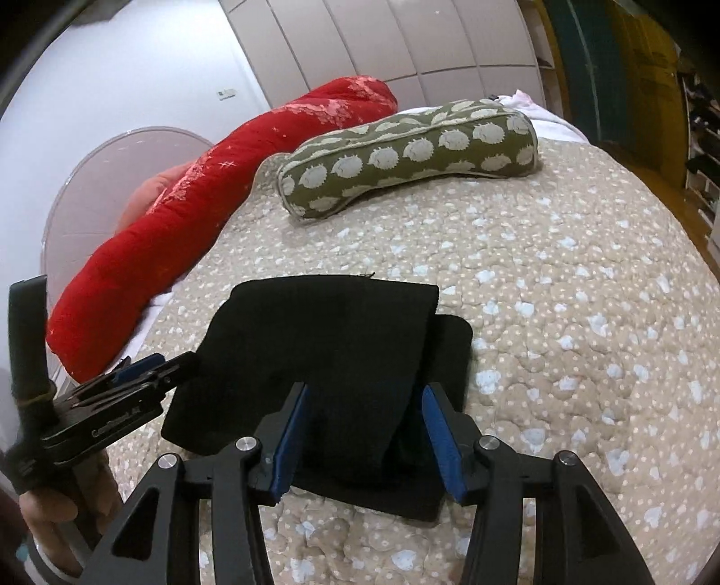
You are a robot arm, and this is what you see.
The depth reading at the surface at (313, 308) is 17.7cm.
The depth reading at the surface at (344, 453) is 12.0cm.
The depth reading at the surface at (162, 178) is 79.7cm.
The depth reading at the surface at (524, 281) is 19.6cm.
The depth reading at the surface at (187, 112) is 117.3cm.
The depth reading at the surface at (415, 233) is 29.6cm.
